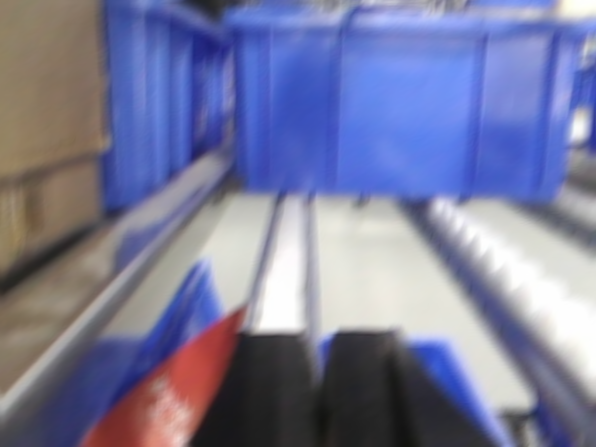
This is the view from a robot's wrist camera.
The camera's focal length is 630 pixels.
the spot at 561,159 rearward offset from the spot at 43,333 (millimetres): 355
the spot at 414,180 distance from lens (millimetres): 620
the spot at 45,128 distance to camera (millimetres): 376
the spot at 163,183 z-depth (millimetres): 568
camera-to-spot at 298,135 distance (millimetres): 611
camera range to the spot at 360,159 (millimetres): 615
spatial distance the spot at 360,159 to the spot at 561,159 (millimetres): 198
